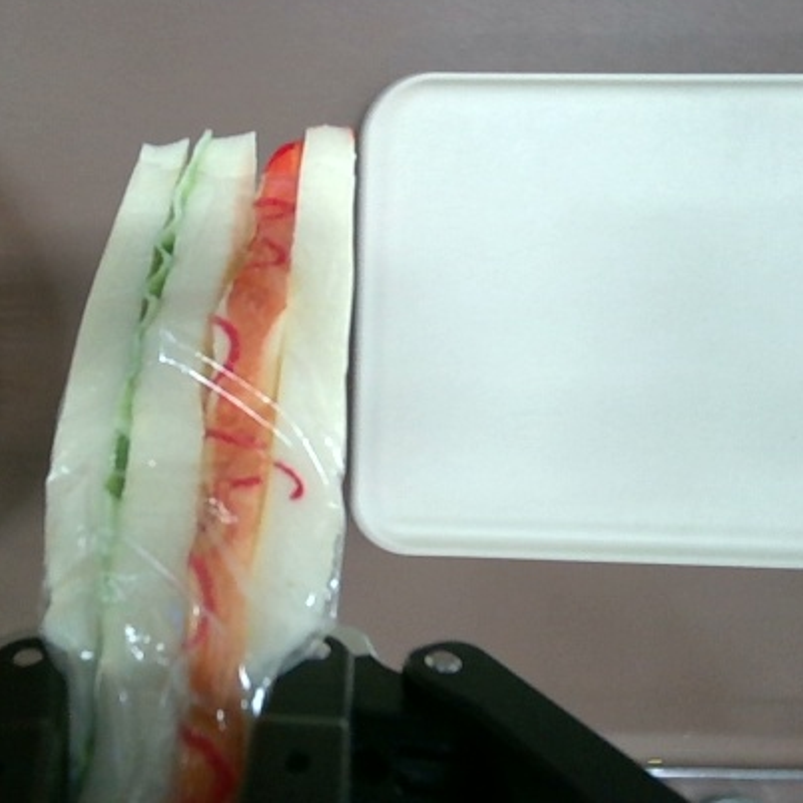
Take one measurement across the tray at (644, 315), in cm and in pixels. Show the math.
Physical size ≈ 27.3 cm
Edge pixels: (636, 76), (636, 562)
Apparent size = 562 - 76 = 486 px
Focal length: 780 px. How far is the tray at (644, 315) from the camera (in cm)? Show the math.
Depth = focal length × physical size / apparent size = 780 × 27.3 / 486 = 43.8 cm
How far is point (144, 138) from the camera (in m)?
0.414
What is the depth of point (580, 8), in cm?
38.1
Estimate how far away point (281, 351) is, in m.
0.133
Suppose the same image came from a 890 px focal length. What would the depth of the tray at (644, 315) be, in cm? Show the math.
Depth = focal length × physical size / apparent size = 890 × 27.3 / 486 = 50.0 cm
